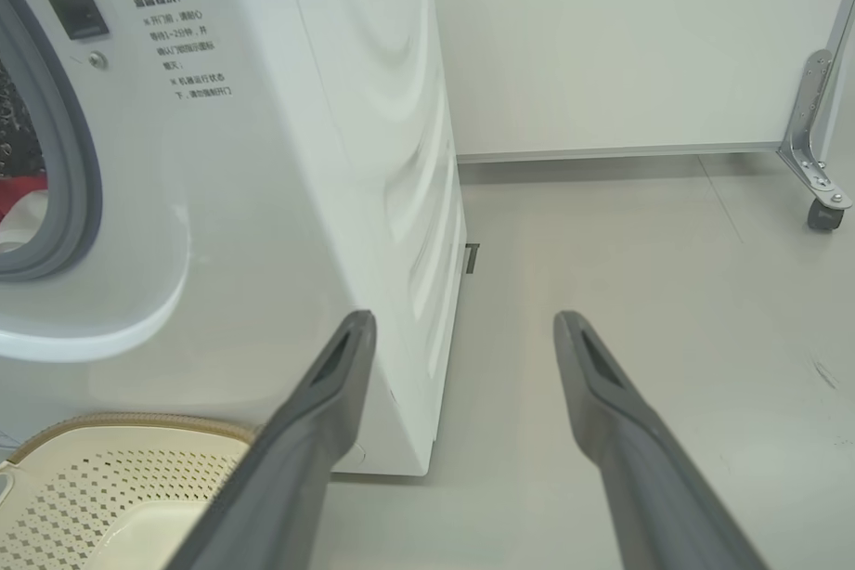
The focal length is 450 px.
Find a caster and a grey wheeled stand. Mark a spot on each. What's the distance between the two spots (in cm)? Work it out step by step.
Caster: pixel (823, 219), depth: about 71.1 cm
Grey wheeled stand: pixel (795, 151), depth: about 78.9 cm
Difference in the image plane: about 13.8 cm
Depth difference = 78.9 - 71.1 = 7.8 cm
Total distance = sqrt(difference in the image plane^2 + depth difference^2) = sqrt(13.8^2 + 7.8^2) = 15.9 cm
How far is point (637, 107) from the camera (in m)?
0.790
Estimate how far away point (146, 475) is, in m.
0.504
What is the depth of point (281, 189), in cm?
25.5
